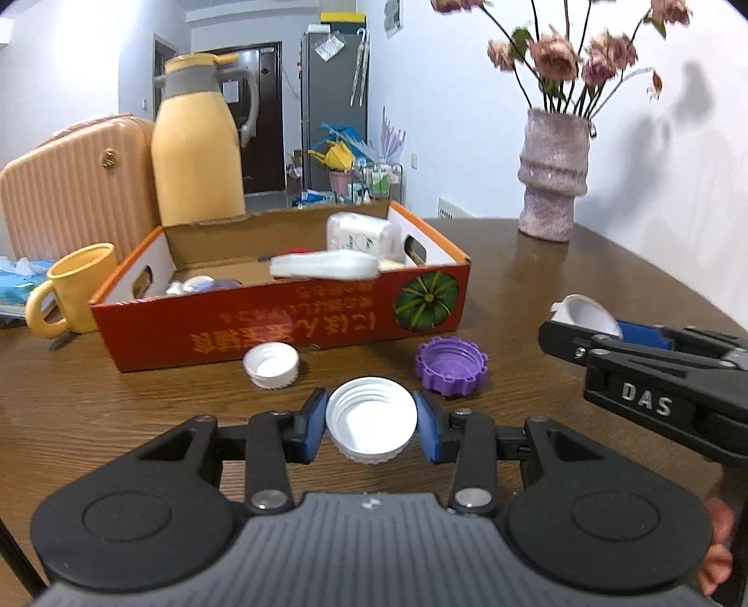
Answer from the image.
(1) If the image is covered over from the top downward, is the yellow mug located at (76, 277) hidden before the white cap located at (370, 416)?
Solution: yes
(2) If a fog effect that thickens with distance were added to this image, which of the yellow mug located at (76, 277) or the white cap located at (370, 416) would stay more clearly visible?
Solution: the white cap
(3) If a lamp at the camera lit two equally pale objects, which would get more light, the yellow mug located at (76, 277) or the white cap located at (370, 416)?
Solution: the white cap
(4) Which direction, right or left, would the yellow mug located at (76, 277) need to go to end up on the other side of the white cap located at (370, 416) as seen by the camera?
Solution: right
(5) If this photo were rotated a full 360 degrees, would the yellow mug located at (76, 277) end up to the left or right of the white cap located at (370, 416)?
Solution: left
